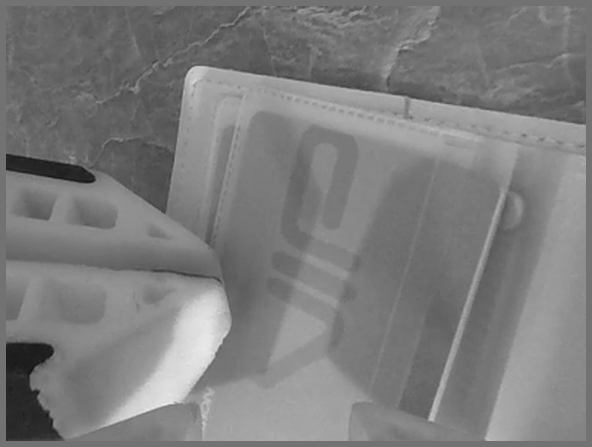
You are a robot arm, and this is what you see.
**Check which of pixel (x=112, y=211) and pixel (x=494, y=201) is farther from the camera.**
Pixel (x=112, y=211).

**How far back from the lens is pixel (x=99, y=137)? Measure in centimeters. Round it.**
18 centimeters.

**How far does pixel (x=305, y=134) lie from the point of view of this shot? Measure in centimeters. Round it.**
12 centimeters.

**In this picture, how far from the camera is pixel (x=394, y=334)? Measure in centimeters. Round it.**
11 centimeters.

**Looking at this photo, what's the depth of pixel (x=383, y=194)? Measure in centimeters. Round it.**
11 centimeters.

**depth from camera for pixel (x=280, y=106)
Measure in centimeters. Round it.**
12 centimeters.

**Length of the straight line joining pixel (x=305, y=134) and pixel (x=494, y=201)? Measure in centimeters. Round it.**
4 centimeters.

